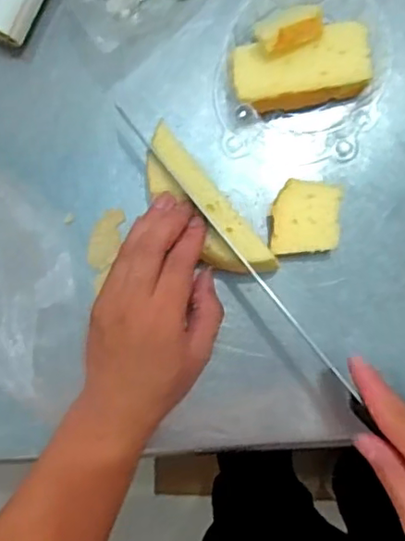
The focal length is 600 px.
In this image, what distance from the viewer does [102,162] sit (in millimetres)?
435

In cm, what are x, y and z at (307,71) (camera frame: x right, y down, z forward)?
(7.0, -13.2, 39.8)

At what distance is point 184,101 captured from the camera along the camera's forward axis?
17.22 inches

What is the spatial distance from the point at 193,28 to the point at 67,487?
32.1 cm

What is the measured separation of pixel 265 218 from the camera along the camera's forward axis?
417 millimetres

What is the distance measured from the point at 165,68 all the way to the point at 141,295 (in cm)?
18.3

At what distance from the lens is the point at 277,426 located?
0.433m

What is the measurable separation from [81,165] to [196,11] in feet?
0.454

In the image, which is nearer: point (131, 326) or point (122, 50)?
point (131, 326)

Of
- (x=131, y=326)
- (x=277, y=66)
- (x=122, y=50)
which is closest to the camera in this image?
(x=131, y=326)

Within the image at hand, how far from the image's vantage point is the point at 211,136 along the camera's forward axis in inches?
17.02

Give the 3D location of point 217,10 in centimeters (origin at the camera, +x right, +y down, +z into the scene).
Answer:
(1.1, -18.7, 43.1)

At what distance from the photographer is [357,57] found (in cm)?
40.1

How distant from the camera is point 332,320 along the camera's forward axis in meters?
0.428

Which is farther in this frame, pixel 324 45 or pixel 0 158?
pixel 0 158

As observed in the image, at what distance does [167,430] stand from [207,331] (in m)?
0.097

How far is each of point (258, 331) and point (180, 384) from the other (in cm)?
8.8

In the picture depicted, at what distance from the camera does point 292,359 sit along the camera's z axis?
1.421 ft

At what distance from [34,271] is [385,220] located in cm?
24.8

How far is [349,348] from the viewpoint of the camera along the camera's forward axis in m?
0.428

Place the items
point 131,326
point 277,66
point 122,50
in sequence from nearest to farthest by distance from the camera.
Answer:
point 131,326 < point 277,66 < point 122,50

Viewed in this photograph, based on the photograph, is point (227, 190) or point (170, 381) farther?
point (227, 190)

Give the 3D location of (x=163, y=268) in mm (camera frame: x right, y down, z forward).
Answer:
(-24, -1, 362)
